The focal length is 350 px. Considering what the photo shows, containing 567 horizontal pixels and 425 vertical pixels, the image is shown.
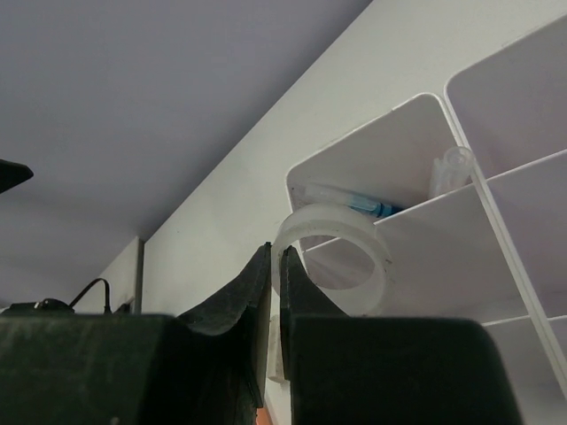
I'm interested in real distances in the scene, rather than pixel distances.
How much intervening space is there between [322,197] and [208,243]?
1.145ft

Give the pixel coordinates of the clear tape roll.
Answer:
[376, 266]

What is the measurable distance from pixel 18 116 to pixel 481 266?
70.7 cm

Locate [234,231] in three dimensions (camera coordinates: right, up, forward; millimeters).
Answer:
(-81, -31, 493)

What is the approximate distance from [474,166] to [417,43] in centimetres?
37.6

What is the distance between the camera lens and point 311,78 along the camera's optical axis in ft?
2.011

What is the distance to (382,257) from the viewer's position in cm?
14.8

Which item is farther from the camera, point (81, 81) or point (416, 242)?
point (81, 81)

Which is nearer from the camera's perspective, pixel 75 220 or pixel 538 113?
pixel 538 113

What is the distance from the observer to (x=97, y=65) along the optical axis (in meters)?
0.580

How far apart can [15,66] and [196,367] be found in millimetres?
700

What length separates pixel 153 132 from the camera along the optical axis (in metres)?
0.656

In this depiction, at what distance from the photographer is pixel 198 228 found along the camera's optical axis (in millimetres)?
576

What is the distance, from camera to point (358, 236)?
14.6 centimetres

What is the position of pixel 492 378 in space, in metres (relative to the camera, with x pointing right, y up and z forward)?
(0.018, -0.015, 0.031)

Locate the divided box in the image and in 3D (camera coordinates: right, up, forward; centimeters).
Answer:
(390, 150), at (5.3, 3.2, 18.7)

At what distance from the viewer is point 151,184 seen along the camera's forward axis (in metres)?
0.700

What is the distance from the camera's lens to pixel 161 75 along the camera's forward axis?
2.027 ft

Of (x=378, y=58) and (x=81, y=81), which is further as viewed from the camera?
(x=81, y=81)
